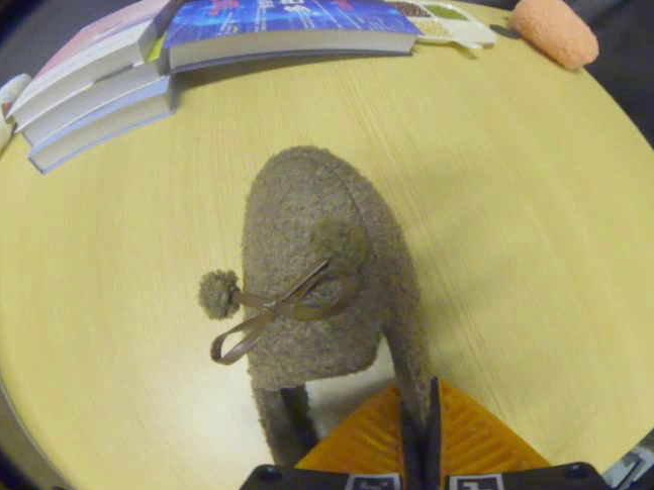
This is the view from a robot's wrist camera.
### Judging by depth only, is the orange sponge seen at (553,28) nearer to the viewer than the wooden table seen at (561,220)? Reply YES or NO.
NO

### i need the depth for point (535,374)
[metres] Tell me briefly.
0.175m or so.

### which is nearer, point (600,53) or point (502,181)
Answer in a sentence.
The closer one is point (502,181).

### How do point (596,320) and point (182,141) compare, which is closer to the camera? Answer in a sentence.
The closer one is point (596,320).

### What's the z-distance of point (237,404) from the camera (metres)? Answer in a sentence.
It's about 0.173m away.

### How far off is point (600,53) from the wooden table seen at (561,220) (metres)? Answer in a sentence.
It's about 0.911m.

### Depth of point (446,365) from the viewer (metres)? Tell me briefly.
Looks like 0.182m.

